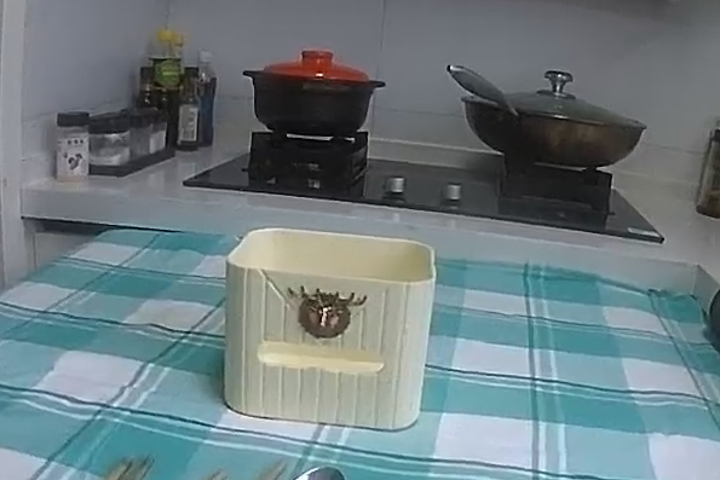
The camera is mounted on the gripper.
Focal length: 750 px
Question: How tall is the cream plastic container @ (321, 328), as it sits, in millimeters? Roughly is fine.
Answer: 118 millimeters

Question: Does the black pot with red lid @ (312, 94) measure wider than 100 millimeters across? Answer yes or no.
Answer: yes

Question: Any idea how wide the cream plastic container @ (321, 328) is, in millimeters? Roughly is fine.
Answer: 153 millimeters

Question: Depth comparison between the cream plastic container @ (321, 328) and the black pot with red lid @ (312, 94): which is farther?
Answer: the black pot with red lid

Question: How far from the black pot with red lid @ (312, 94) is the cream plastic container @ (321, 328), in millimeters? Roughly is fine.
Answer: 737 millimeters

